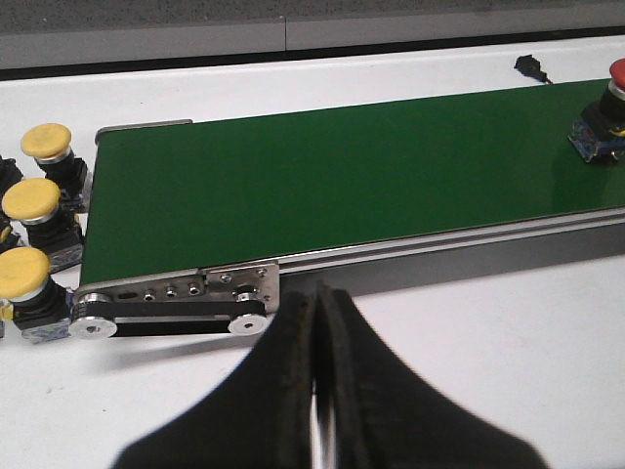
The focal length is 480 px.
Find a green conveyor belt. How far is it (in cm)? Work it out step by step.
Position in the image: (232, 191)
Opposite edges: (91, 208), (567, 141)
Size in the image = √((567 − 91)² + (208 − 141)²) = 481 px
True size ≈ 38.2 cm
Depth = focal length × true size ÷ size in the image = 480 × 38.2 ÷ 481 = 38.1 cm
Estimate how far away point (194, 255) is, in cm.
32.5
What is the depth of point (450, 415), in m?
0.067
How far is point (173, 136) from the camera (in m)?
0.400
